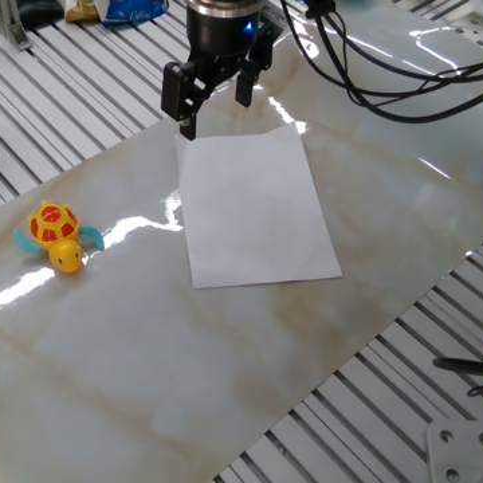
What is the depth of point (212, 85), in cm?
67.6
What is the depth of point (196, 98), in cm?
68.0
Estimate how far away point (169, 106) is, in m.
0.678
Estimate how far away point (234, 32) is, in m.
0.620
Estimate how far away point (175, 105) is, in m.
0.666
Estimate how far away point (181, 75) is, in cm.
63.9
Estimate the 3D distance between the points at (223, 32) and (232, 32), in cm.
0.9
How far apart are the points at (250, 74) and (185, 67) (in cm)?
9.8
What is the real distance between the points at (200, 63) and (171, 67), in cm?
3.2
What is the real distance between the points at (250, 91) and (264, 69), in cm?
3.1
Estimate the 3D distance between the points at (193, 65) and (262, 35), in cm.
9.9
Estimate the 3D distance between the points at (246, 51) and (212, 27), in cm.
8.4
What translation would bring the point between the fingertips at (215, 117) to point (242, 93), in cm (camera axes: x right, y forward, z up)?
3.3, 0.7, 3.1
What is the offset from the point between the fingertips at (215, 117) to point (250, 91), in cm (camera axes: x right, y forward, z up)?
4.2, -0.5, 3.0
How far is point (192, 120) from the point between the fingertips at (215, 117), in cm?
5.7
